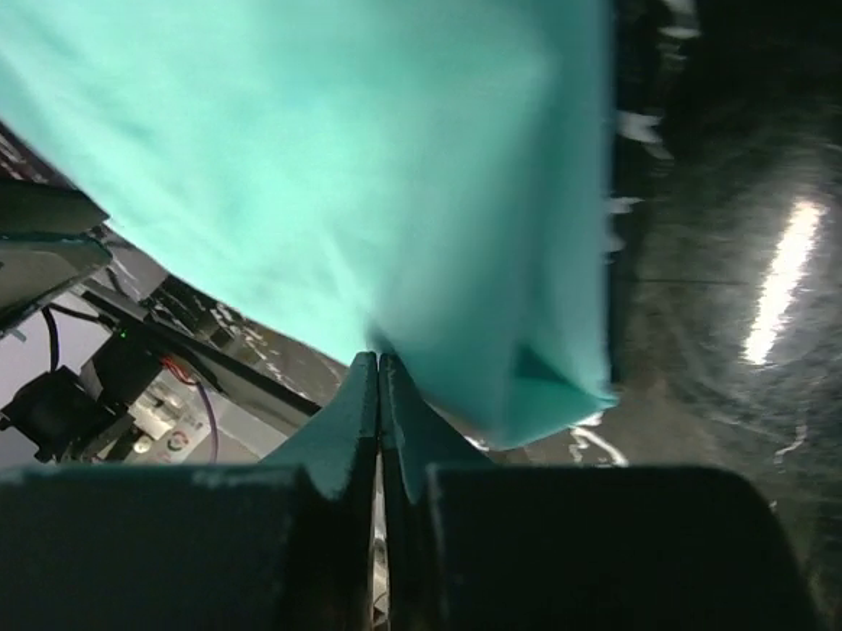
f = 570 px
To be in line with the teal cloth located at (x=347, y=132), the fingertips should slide 0.2 in left.
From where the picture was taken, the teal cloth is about 4.3 in away.
